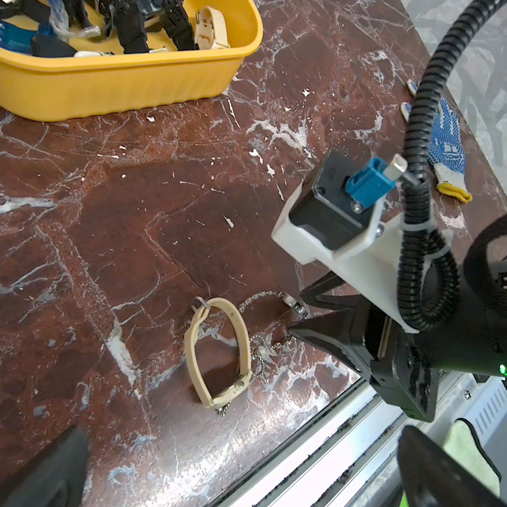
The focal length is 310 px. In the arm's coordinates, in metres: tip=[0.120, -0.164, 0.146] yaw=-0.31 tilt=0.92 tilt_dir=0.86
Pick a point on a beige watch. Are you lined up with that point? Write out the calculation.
Beige watch: pixel (217, 402)
Where the gripper would land if it went straight down: (154, 416)
Error right in the picture: about 0.037 m
Error up in the picture: about 0.009 m
Picture right, in the arm's axes = (cos(yaw), sin(yaw)) = (cos(-0.31), sin(-0.31)) = (0.952, -0.305)
Picture up, in the arm's axes = (-sin(yaw), cos(yaw)) = (0.305, 0.952)
Move = error right * picture right + error up * picture up = 0.037 * (0.952, -0.305) + 0.009 * (0.305, 0.952) = (0.038, -0.003) m
Target = tip + move = (0.120, -0.164) + (0.038, -0.003) = (0.158, -0.167) m
Distance to move = sqrt(0.038^2 + (-0.003)^2) = 0.038 m
Lined up (within 0.02 m)? 0.038 >= 0.02, so no
